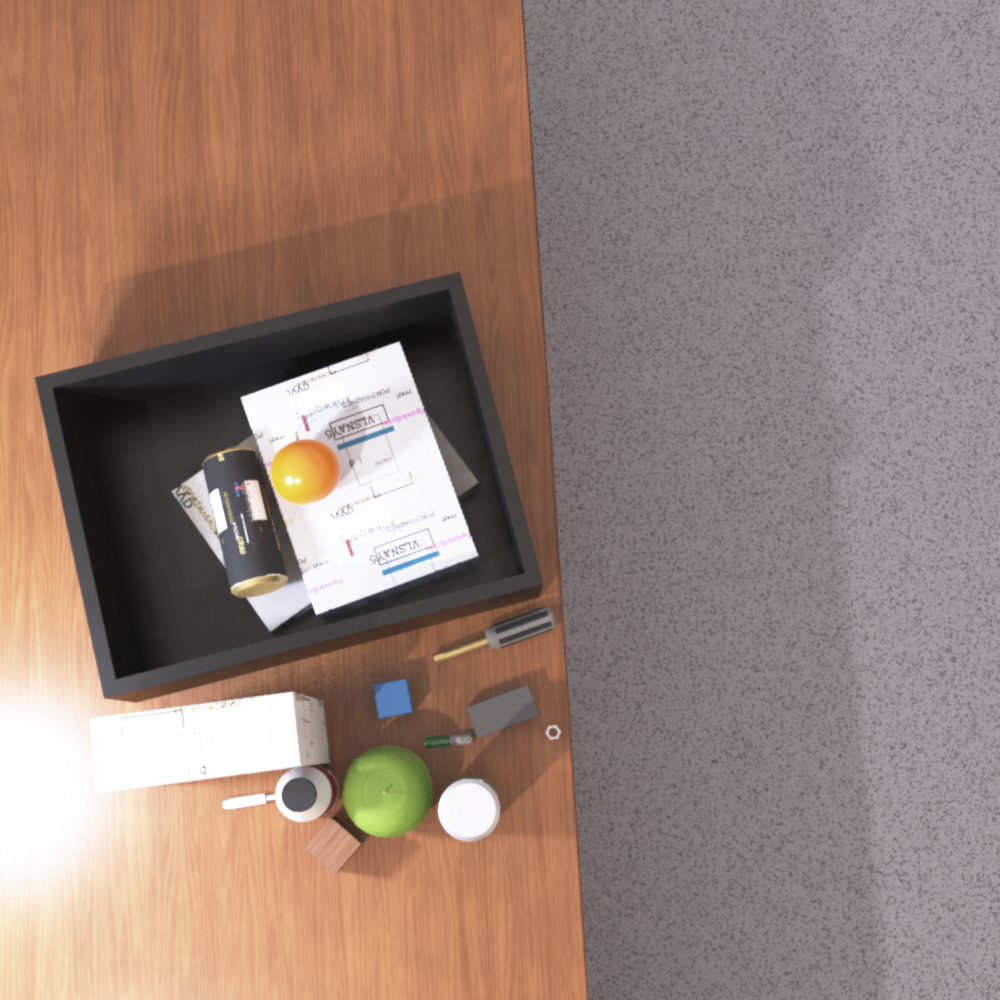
Prompt: What's the depth of the can @ (244, 522) in this frame? Tell me briefly.
Response: Looks like 1.34 metres.

Prompt: Distance, the spot at pixel (343, 455) to the cube @ (393, 698)? Tell me briefly.
Response: Straight line: 0.23 metres.

Prompt: Quick one: depth of the cube @ (393, 698)? Tell me briefly.
Response: About 1.38 metres.

Prompt: Report the depth value at the plug @ (248, 801). Tell me briefly.
Response: It's 1.38 metres away.

Prompt: Give the depth of the spot at pixel (911, 812) relative to the camera. Tell me briefly.
Response: It's 1.99 metres away.

Prompt: Give me the range from the camera to the screwdriver @ (505, 633). Tell me briefly.
Response: I'd say 1.40 metres.

Prompt: Checking: how far is the screwdriver @ (505, 633) from the can @ (244, 522)? Tell me briefly.
Response: 0.27 metres

Prompt: Say which is nearer to the lens: the spot at pixel (338, 789) or the spot at pixel (547, 318). Tell me briefly.
Response: The spot at pixel (338, 789) is in front.

